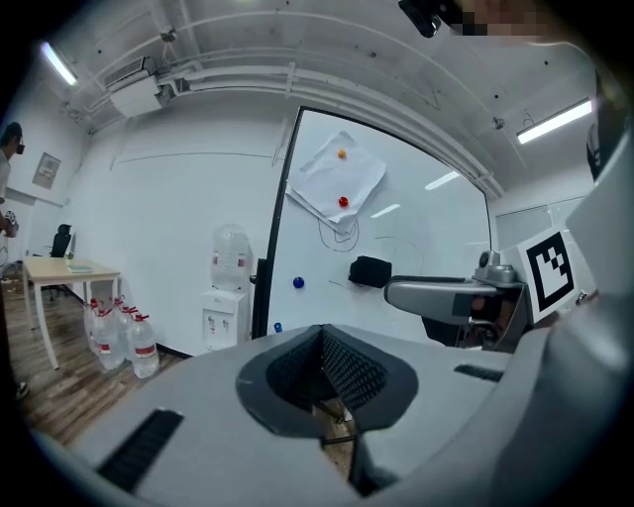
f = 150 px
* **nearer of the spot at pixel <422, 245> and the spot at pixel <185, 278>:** The spot at pixel <422, 245>.
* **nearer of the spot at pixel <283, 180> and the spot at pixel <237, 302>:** The spot at pixel <283, 180>.
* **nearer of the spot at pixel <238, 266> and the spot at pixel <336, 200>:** The spot at pixel <336, 200>.
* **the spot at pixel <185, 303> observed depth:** 1.03 m.
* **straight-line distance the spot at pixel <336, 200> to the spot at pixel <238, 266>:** 0.92 m.
